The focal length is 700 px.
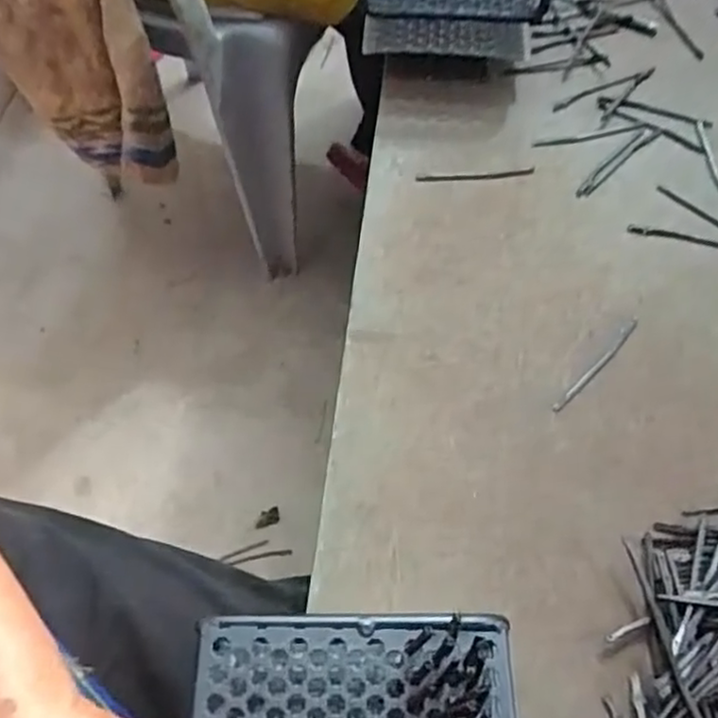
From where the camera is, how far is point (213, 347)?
1.184 m

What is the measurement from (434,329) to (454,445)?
9.0 centimetres

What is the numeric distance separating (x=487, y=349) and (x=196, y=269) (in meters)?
0.867

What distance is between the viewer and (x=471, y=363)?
491mm

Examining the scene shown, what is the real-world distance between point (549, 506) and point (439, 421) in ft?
0.285

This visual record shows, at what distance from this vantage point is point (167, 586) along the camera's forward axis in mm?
418

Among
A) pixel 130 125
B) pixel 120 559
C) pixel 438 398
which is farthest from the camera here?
pixel 130 125

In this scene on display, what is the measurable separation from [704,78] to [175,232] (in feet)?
3.086

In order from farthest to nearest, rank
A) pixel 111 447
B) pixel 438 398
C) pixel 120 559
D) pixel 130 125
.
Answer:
1. pixel 111 447
2. pixel 130 125
3. pixel 438 398
4. pixel 120 559

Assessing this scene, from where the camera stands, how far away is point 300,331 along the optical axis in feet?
3.828

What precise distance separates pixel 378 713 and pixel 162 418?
0.885 m

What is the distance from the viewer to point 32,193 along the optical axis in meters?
1.362

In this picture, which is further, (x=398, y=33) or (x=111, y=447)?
(x=111, y=447)

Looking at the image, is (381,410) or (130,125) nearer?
(381,410)

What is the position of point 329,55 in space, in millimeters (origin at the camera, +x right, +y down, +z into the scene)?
(-64, -655, 1516)

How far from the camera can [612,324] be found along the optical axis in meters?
0.507

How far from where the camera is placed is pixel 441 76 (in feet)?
1.993

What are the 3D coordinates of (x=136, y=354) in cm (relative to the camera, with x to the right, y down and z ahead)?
(-37.8, -0.7, 119.6)

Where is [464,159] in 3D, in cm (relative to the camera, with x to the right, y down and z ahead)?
(8.7, -16.5, 58.2)

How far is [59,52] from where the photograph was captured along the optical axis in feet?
2.710

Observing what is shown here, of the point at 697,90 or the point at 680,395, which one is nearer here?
the point at 680,395

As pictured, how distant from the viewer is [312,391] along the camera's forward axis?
1.105m

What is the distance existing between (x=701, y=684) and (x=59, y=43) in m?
0.876
